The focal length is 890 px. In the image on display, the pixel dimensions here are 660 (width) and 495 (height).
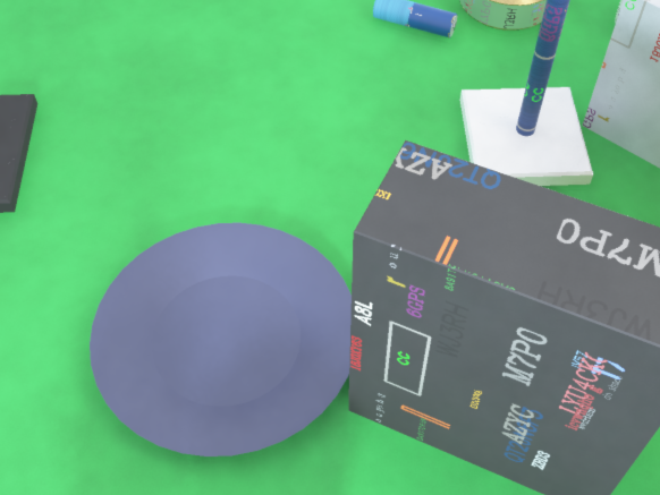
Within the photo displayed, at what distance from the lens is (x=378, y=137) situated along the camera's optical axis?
0.696 meters

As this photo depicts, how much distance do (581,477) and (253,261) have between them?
0.850 ft

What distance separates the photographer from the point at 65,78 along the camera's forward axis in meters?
0.736

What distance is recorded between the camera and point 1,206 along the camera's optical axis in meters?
0.647

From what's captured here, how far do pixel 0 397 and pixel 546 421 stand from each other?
0.341 m

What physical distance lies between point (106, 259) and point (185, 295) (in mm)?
68

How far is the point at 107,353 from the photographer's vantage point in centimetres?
57.2

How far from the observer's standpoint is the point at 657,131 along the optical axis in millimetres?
655

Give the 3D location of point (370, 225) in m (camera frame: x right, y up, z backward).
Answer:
(0.018, 0.010, -0.406)

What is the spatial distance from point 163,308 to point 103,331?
0.142 ft

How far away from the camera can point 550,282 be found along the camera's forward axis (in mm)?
388

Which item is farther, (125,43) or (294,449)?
(125,43)

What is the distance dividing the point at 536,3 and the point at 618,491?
16.11 inches

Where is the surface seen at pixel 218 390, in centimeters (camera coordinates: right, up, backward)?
(-7.1, -9.1, -56.8)

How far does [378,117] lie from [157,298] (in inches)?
9.20

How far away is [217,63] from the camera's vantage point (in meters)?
0.745

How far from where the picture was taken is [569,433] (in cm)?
46.0

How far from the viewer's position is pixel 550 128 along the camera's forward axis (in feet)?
2.234

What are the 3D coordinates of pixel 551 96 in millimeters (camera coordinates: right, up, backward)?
(175, 119, -700)
